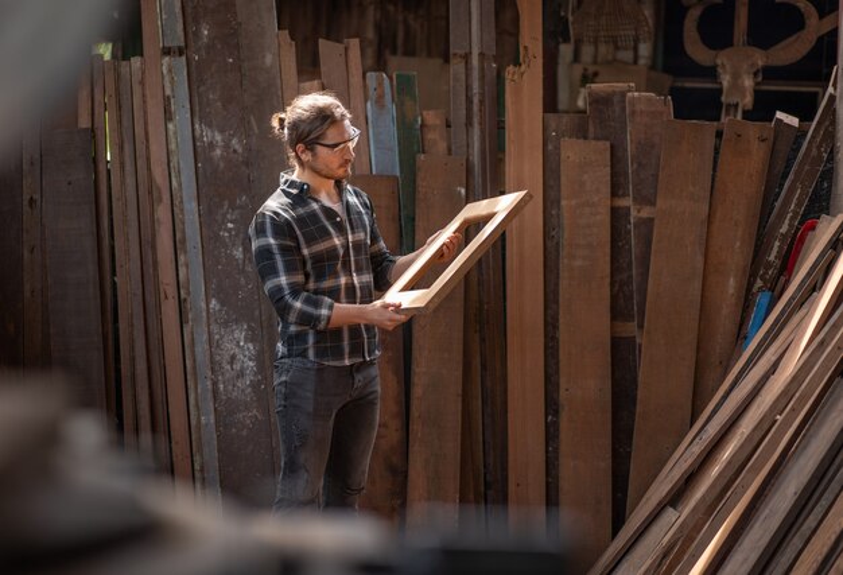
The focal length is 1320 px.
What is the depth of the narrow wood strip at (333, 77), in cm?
532.4
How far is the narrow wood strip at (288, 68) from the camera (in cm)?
532.8
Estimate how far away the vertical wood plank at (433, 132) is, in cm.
530.5
